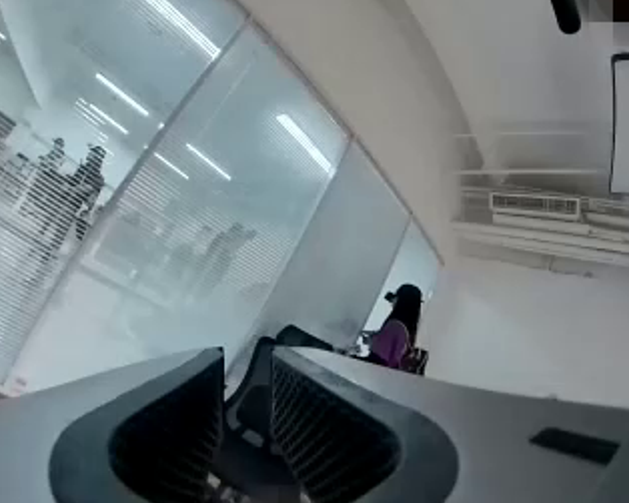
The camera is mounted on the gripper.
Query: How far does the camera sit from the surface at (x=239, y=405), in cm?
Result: About 148.7cm.
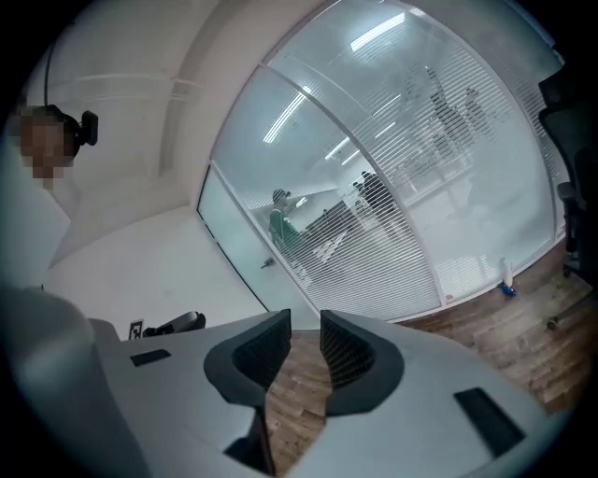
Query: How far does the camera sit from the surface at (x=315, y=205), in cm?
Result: About 90.2cm.
